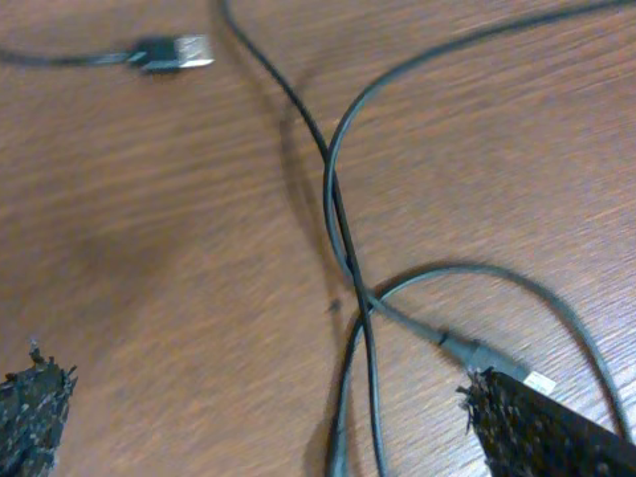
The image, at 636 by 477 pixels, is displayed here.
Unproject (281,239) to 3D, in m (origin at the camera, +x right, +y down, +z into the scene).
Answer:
(-0.016, 0.000, 0.184)

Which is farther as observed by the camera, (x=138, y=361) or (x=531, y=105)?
(x=531, y=105)

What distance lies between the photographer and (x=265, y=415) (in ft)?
0.557

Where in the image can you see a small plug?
(506, 365)

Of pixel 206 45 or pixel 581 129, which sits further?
pixel 581 129

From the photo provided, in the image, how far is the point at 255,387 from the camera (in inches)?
6.73

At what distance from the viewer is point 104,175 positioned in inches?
6.84

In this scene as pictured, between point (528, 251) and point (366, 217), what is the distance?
78 mm

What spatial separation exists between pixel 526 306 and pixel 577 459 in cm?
14.0

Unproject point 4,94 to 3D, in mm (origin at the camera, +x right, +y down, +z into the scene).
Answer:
(-134, -62, 171)

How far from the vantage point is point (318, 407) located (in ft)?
0.572

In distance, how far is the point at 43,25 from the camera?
0.180 meters

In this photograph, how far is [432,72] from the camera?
0.214 metres

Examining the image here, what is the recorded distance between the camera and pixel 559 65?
0.753 ft

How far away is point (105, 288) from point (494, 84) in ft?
0.671

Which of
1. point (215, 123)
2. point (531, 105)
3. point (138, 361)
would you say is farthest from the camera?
point (531, 105)

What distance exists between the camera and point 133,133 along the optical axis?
179 millimetres

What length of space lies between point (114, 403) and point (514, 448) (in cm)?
13.9
